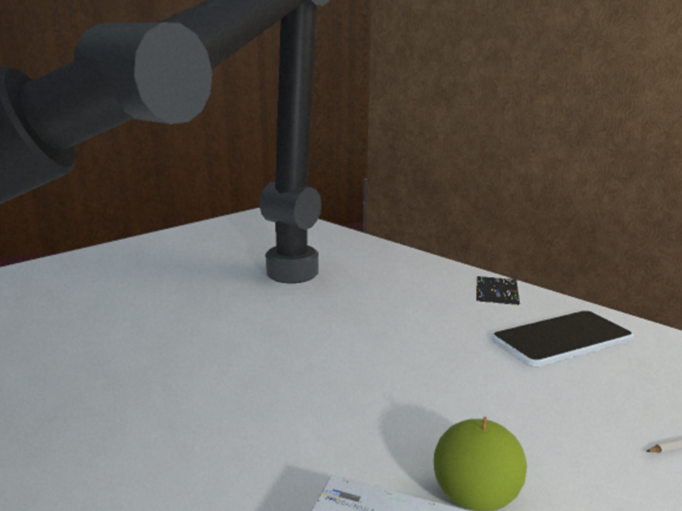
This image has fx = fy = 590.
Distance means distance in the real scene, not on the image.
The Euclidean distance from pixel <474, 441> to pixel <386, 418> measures 13.0 cm.
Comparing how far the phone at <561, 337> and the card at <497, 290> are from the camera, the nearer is the phone.
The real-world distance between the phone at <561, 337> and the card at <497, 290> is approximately 14.9 cm.
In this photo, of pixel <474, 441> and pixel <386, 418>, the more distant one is pixel <386, 418>.
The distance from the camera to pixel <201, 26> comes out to 41.1 cm.
